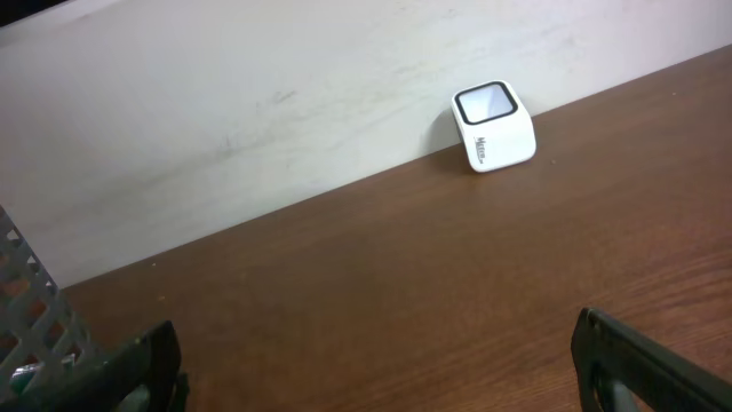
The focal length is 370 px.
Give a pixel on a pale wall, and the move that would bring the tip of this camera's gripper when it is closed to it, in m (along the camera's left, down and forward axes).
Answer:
(286,93), offset (0.124, -0.208, 0.475)

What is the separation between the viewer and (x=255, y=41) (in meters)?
0.534

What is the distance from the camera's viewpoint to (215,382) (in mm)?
347

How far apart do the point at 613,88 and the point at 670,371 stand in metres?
0.703

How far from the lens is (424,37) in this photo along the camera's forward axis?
0.555m

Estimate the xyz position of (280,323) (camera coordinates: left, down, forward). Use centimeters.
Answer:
(9.2, 12.2, 39.0)

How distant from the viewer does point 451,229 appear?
0.434m

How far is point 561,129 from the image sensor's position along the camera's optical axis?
0.554 m

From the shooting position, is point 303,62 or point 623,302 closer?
point 623,302

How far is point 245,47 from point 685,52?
0.712 m

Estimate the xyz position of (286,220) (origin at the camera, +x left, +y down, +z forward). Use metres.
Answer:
(0.130, 0.021, 0.597)

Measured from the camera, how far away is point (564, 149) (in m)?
0.502

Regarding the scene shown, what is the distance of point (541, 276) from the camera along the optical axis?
0.329 meters

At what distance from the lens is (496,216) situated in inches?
16.70

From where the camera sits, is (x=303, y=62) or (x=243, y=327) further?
(x=303, y=62)

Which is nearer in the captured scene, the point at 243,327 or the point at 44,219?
the point at 243,327

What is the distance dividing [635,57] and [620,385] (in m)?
0.722

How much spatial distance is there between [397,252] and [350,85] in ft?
0.946
